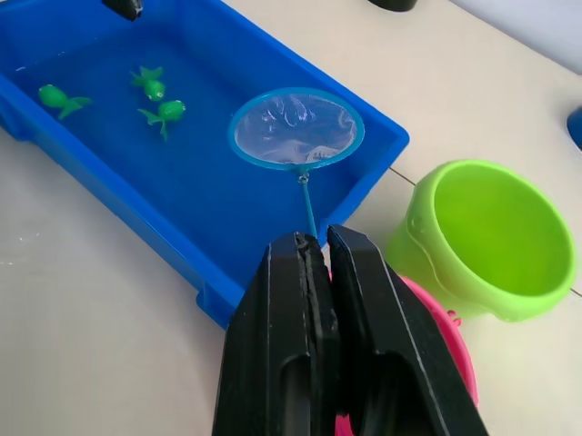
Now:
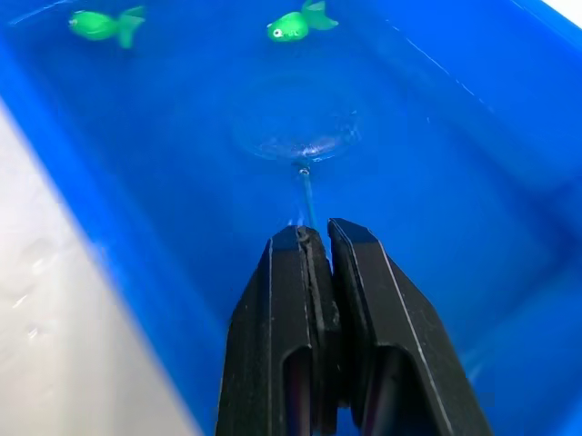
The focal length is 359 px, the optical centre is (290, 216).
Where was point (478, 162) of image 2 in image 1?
[349, 165]
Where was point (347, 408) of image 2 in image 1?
on the gripper
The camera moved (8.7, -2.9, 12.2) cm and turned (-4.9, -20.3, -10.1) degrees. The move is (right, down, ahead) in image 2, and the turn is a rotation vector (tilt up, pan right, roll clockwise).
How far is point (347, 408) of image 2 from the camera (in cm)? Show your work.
In image 1: it moves with the camera, so can't triangulate
Depth by eye ≈ 6.8 cm
